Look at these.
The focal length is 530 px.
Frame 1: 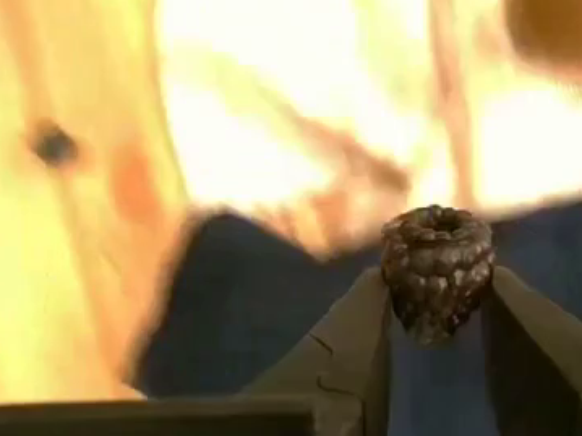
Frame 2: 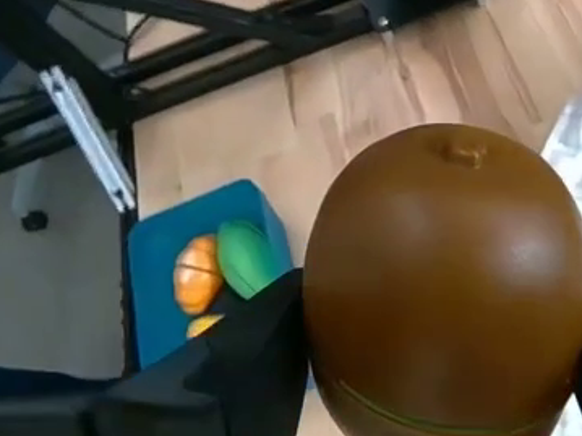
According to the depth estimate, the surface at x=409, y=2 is 52.2 centimeters from the camera.
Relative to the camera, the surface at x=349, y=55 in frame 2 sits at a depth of 56.0 centimeters.
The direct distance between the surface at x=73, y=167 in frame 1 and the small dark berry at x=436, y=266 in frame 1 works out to 18.3 centimeters.
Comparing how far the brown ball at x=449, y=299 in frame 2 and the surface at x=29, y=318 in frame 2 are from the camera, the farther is the surface at x=29, y=318 in frame 2.
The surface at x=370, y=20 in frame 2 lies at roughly 53.7 centimeters from the camera.
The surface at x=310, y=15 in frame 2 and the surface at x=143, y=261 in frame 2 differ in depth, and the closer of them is the surface at x=143, y=261 in frame 2.
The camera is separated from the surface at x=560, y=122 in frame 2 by 41.6 centimeters.
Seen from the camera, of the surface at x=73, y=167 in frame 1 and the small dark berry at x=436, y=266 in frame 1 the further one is the surface at x=73, y=167 in frame 1.
